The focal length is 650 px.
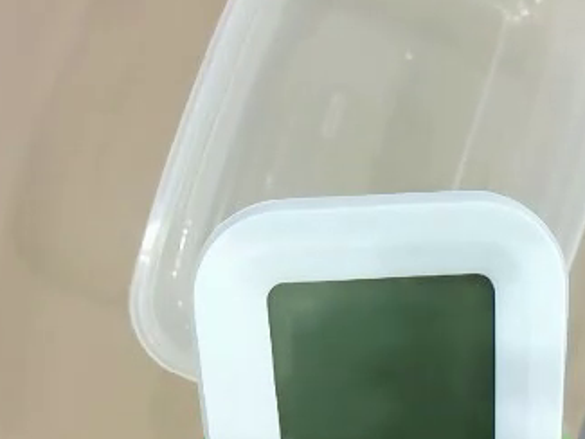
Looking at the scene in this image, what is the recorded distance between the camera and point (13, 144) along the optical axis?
16.17 inches

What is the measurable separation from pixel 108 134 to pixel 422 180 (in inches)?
8.10

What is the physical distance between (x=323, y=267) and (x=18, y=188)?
36.0 centimetres

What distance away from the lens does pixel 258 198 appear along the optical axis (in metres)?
0.418

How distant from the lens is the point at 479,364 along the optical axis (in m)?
0.103

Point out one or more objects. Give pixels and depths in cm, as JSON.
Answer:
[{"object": "tub", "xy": [422, 40], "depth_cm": 42.4}]

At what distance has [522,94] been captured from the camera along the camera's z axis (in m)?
0.425

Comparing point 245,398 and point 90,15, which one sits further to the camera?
point 90,15

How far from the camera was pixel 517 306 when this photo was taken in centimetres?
10.1

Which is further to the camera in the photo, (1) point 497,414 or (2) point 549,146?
(2) point 549,146

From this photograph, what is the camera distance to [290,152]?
1.375ft

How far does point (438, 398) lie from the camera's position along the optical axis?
104 millimetres

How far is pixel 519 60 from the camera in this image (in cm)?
42.6

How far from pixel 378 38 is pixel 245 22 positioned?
12.8cm

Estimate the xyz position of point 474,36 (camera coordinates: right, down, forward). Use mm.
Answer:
(121, -126, 426)

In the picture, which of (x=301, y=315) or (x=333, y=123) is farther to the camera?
(x=333, y=123)

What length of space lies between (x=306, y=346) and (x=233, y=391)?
0.048 feet

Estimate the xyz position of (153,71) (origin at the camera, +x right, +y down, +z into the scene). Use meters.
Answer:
(-0.091, -0.096, 0.415)
